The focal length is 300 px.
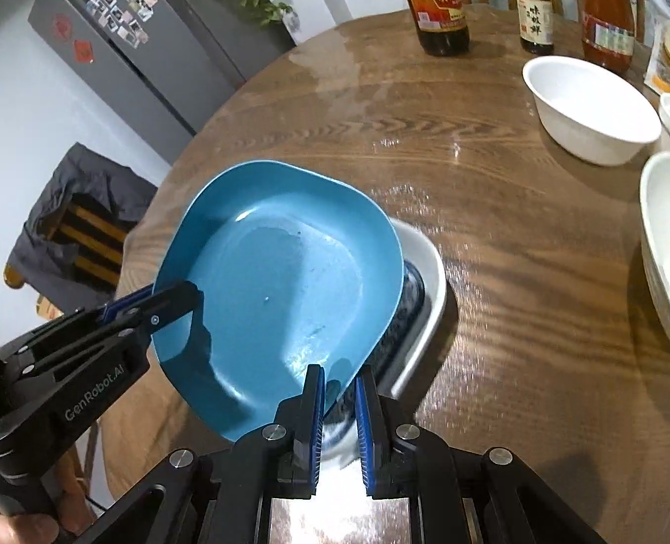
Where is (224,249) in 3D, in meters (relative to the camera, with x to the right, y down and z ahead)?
(-0.064, -0.014, 0.169)

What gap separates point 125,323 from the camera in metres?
0.112

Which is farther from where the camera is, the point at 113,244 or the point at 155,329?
the point at 113,244

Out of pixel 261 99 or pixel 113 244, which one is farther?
pixel 113 244

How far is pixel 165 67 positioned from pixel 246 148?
1069 mm

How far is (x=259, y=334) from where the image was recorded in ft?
0.498

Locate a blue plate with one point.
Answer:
[286,283]

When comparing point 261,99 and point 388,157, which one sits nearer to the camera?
point 388,157

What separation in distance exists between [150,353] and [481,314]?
0.868 ft

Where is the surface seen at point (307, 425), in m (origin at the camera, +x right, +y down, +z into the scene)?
(-0.008, 0.043, 0.079)

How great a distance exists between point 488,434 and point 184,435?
201mm

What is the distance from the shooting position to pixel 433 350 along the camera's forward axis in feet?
0.493

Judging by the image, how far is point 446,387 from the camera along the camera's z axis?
0.456 ft

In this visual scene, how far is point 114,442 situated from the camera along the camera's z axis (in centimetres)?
20.4

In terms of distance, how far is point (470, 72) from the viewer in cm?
25.0

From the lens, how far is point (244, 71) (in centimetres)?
98.5

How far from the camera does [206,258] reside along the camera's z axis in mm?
169

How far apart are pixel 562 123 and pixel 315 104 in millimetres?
257
